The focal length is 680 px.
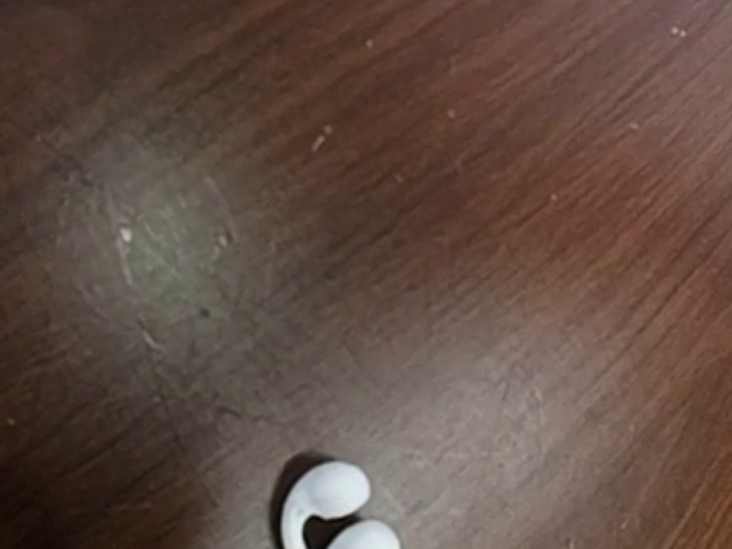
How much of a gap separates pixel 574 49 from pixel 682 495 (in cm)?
14.4

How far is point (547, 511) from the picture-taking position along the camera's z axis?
0.558 feet

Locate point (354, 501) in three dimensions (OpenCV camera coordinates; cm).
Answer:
(-0.2, 4.8, 14.0)

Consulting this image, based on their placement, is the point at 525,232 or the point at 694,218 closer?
the point at 525,232

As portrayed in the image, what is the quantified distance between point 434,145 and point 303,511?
0.314 ft

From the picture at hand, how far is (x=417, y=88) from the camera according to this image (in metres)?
0.175

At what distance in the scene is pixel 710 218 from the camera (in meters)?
0.218

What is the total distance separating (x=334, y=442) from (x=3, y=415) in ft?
0.235

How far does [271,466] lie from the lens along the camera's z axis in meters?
0.143

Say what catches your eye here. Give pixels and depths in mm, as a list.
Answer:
- loose earbud [338,523]: 145 mm

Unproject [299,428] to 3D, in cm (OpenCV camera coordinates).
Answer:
(-1.4, 3.4, 14.7)

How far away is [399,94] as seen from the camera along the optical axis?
173 mm

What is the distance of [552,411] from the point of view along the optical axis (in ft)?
0.576

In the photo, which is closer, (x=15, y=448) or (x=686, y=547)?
(x=15, y=448)

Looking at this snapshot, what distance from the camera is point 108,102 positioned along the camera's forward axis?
0.141 metres

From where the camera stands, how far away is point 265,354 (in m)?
0.146

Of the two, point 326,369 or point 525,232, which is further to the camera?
point 525,232

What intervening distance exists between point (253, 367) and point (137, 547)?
4.6 centimetres
